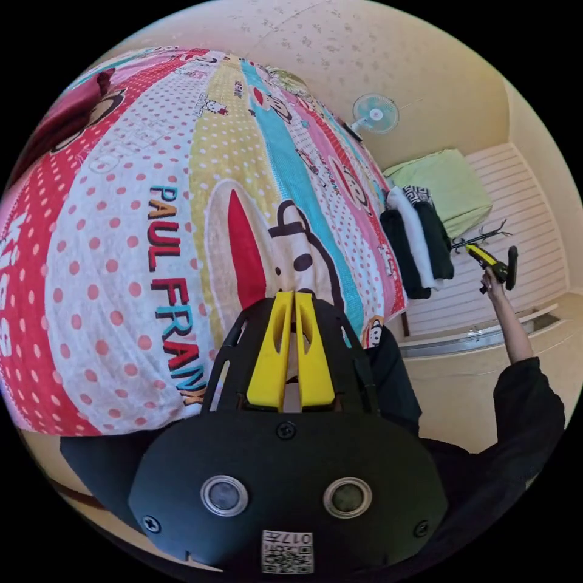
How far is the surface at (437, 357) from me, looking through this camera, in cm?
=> From the viewpoint of this photo, the surface at (437, 357) is 133.0 centimetres away.
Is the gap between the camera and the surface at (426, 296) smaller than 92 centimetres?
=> yes
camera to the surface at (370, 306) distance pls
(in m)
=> Seen from the camera, the surface at (370, 306) lies at a depth of 0.289 metres.
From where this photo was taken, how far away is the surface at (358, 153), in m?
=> The range from the camera to the surface at (358, 153) is 0.791 metres.
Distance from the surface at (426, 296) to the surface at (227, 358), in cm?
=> Taking depth into account, the surface at (227, 358) and the surface at (426, 296) are 74.9 centimetres apart.
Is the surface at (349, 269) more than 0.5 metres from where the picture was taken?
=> no
